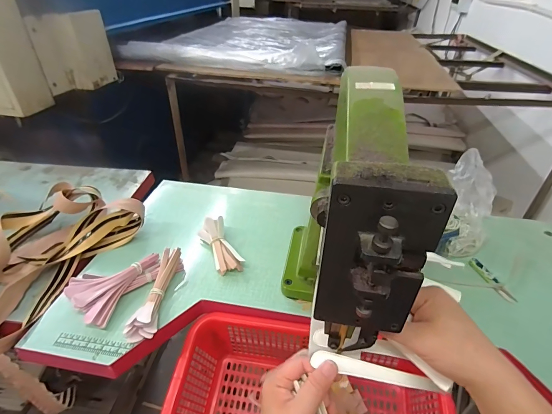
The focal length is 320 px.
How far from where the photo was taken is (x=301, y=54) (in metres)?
1.21

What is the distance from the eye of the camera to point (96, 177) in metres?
0.87

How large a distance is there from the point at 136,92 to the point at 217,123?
0.63m

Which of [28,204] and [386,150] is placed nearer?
[386,150]

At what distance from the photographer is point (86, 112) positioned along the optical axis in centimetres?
135.1

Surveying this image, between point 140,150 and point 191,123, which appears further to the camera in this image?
point 191,123

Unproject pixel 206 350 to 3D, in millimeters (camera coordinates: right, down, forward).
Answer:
(-129, 266, 588)

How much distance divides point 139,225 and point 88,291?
193 mm

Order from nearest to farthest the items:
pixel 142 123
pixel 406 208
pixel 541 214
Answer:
pixel 406 208 → pixel 541 214 → pixel 142 123

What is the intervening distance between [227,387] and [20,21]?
1.22 metres

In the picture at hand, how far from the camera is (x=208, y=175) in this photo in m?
2.12

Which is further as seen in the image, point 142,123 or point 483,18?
point 483,18

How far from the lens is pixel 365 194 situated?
205 mm

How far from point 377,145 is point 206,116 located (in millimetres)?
1820

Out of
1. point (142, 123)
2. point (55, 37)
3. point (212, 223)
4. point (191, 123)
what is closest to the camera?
point (212, 223)

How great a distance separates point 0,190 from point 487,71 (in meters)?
2.24

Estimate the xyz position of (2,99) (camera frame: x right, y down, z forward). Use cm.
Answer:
(-89.5, -35.2, 103.8)

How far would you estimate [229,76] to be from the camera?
133.9 centimetres

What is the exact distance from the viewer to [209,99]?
1.91 m

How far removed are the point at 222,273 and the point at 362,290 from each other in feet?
1.36

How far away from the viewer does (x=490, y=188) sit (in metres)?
0.71

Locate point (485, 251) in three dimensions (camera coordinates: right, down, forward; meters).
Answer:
(0.446, 0.096, 0.677)

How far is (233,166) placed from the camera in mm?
1827
